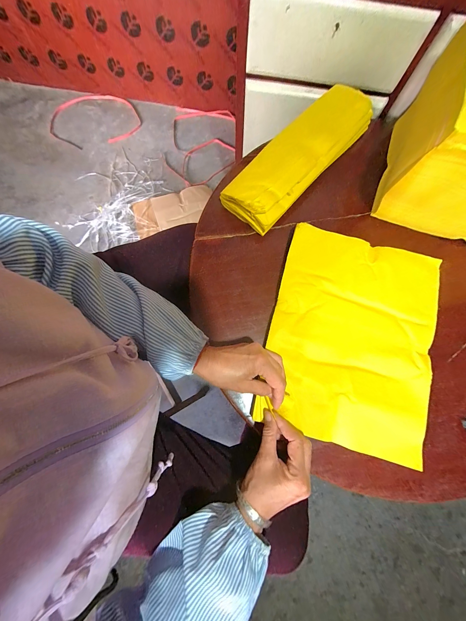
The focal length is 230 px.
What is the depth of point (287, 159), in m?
0.419
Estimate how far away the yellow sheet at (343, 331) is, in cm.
38.3
